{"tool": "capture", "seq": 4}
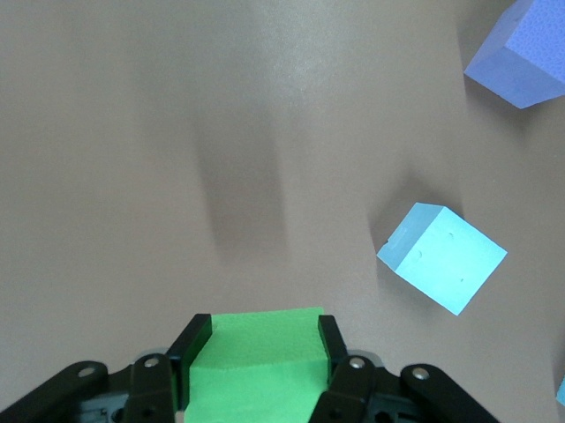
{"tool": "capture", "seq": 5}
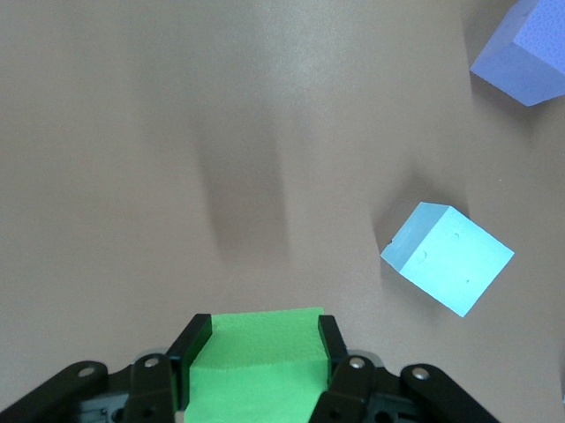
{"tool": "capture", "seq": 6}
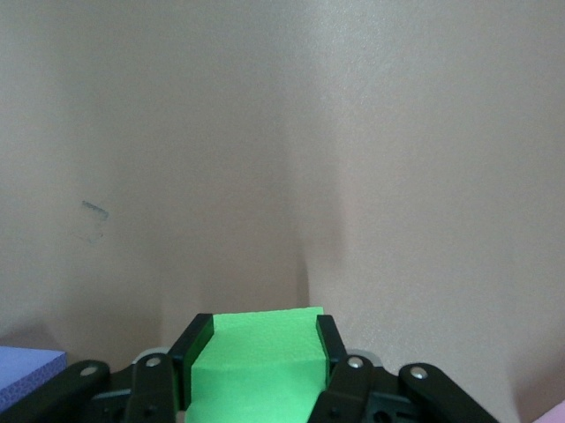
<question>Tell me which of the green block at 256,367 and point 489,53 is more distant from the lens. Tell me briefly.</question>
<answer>Point 489,53 is farther.</answer>
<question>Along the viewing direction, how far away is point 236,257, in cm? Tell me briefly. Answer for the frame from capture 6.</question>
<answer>That's 22.1 cm.</answer>
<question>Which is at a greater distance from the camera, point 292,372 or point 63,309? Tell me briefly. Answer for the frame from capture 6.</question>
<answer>Point 63,309 is farther.</answer>
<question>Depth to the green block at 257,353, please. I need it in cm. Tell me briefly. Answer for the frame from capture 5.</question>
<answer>That's 13.5 cm.</answer>
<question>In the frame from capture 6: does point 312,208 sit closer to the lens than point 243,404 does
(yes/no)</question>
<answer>no</answer>
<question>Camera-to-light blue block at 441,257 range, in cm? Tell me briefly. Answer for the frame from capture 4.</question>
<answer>Maybe 25.4 cm.</answer>
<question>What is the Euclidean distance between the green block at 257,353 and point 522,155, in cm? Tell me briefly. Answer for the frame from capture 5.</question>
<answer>roughly 29.2 cm</answer>
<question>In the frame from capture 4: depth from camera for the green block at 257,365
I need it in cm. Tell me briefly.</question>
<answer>Roughly 12.7 cm from the viewpoint.</answer>
